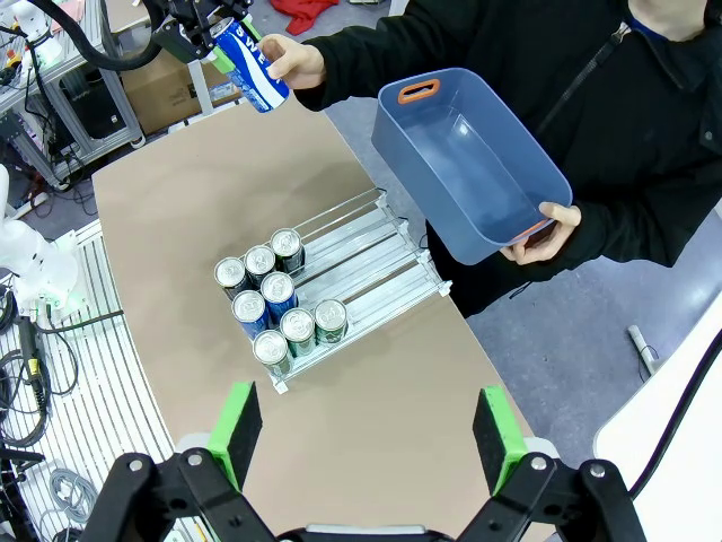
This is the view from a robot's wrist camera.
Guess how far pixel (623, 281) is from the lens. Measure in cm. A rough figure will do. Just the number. 189
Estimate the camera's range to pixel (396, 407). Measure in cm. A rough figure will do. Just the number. 70
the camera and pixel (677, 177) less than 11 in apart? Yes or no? No
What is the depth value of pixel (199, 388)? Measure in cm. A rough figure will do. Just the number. 69
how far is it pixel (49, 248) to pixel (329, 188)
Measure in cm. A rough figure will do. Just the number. 68
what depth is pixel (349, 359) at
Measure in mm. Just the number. 729
